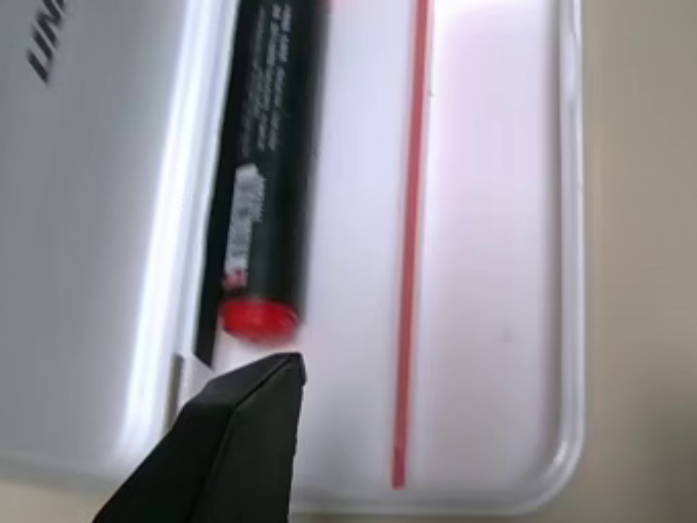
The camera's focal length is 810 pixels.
Tell me the distance from the viewpoint to pixel (144,232).
Approximately 190 mm.
How much distance separates the camera from pixel (661,474)?
157 mm or so.
What's the camera depth reading for pixel (460,191)?
That's 195 mm.
Give me the depth of pixel (306,243).
Looks like 199 mm.
Which is farther out, pixel (466,323) or pixel (398,3)?
Pixel (398,3), it's more distant.
camera to pixel (146,161) distance pls
Looks like 194 mm.
